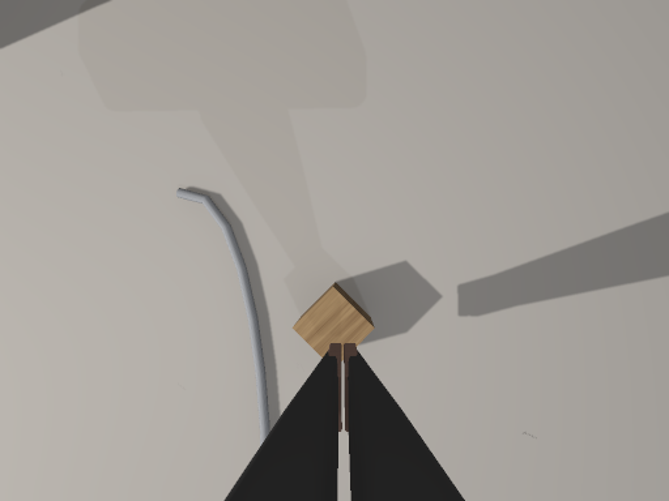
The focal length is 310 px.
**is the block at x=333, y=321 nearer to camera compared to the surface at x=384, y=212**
yep

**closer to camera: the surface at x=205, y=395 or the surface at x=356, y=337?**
surface at x=356, y=337

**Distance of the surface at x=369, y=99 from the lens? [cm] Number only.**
18

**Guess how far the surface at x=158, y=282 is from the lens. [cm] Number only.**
18

